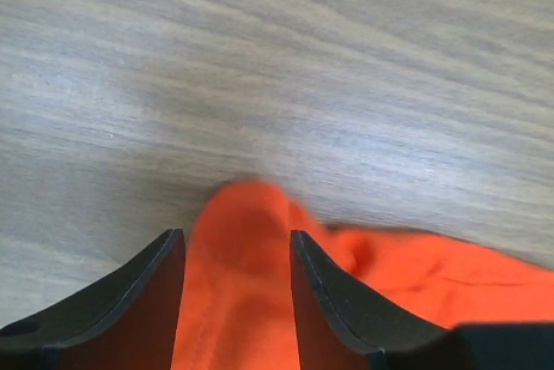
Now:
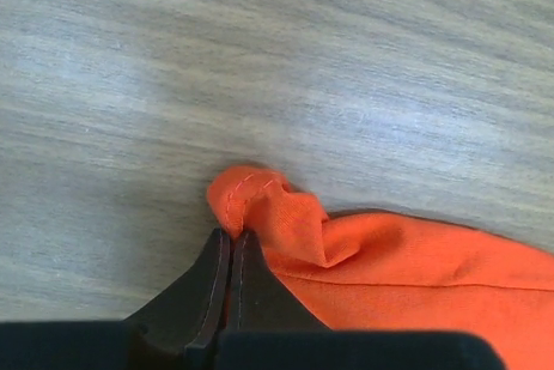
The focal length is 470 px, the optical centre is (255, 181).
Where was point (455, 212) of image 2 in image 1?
[419, 209]
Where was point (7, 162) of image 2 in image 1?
[44, 161]
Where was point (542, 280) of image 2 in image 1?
[496, 270]
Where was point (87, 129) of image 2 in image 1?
[112, 135]
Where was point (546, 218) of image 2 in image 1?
[497, 216]
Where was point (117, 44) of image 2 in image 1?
[139, 66]
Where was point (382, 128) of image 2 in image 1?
[356, 137]
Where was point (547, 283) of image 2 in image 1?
[501, 272]
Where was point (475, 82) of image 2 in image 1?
[432, 99]
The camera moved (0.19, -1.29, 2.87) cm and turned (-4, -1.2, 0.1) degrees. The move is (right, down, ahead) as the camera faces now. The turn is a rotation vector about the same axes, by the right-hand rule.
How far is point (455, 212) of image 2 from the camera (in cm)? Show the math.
Same point in image 1: (419, 209)
Lens distortion: small
With the camera's turn undone = (419, 209) rotated by (4, 1.2, -0.1) degrees = (430, 176)
Disparity in y = 176 - 212 = -36 px
Pixels from centre = 176 - 181 = -5 px
Depth = (focal length * move down - pixels from centre * move ahead) / disparity = (470 * (-1.29) - (-5) * 2.87) / (-36) = (-606.3 - (-14.35)) / (-36) = -591.95 / (-36) = 16.4 cm
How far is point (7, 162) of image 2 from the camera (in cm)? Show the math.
Same point in image 1: (44, 161)
Lens distortion: small
With the camera's turn undone = (44, 161) rotated by (4, 1.2, -0.1) degrees = (55, 129)
Disparity in x = 55 - 7 = 48 px
Pixels from centre = 55 - 255 = -200 px
Depth = (focal length * move right - pixels from centre * move ahead) / disparity = (470 * 0.19 - (-200) * 2.87) / 48 = (89.3 - (-574)) / 48 = 663.3 / 48 = 13.8 cm
